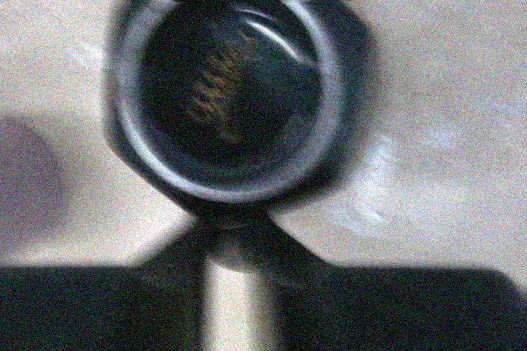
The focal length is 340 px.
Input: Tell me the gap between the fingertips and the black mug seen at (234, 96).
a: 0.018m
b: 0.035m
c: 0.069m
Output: c
